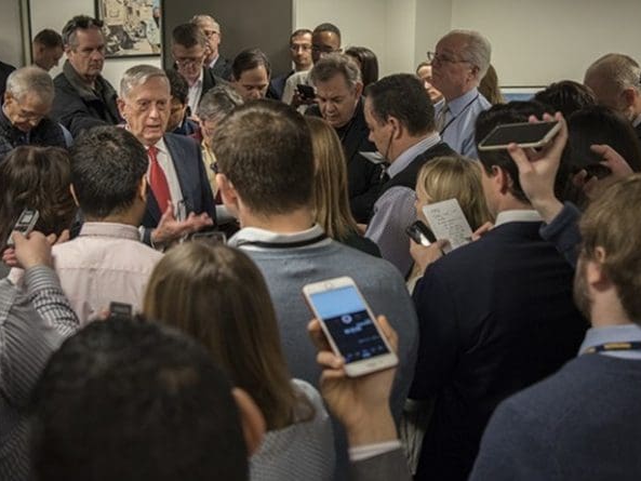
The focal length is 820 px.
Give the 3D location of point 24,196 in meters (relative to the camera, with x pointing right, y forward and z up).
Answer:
(-0.79, 2.21, 0.12)

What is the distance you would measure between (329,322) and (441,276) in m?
0.52

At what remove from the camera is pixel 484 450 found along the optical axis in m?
1.14

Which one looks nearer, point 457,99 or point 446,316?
point 446,316

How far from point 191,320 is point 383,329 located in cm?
30

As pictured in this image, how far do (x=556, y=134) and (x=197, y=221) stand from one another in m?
1.05

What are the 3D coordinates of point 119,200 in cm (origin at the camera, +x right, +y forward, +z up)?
(-49, 202, 10)

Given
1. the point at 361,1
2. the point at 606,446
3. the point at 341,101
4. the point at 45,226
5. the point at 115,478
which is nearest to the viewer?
the point at 115,478

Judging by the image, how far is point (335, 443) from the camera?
146 centimetres

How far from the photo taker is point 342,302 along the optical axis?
1.28 m

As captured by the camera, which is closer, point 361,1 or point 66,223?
point 66,223

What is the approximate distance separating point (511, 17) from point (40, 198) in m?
5.17

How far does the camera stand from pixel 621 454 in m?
1.10

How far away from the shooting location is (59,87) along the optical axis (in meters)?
4.41

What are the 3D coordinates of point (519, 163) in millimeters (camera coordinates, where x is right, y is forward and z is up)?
(416, 1697, 161)

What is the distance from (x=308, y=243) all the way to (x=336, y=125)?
90.7 inches

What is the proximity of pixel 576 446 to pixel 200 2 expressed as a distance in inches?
240

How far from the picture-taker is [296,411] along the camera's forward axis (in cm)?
115

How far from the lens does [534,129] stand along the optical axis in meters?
1.73

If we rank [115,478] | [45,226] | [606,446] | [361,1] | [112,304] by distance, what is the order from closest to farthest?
1. [115,478]
2. [606,446]
3. [112,304]
4. [45,226]
5. [361,1]

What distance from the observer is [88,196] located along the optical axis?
2037 millimetres

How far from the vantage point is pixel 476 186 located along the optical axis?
239 cm

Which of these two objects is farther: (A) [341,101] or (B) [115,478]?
(A) [341,101]
